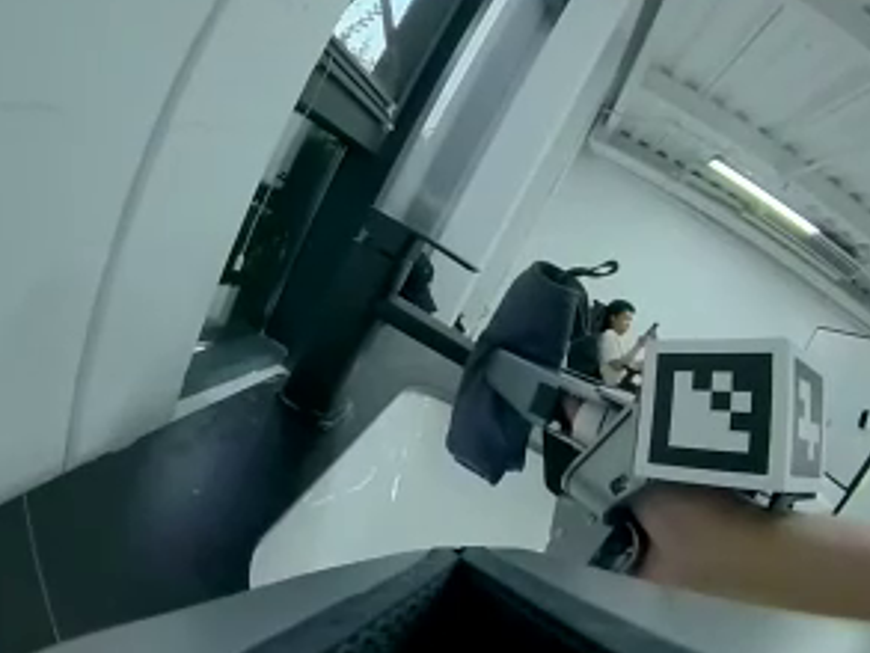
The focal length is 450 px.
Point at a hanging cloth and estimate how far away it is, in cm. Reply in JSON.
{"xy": [497, 405], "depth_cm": 29.5}
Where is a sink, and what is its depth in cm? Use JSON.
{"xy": [375, 491], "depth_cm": 35.2}
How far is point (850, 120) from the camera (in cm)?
228.1
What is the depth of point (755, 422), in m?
0.163
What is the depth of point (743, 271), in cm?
405.9
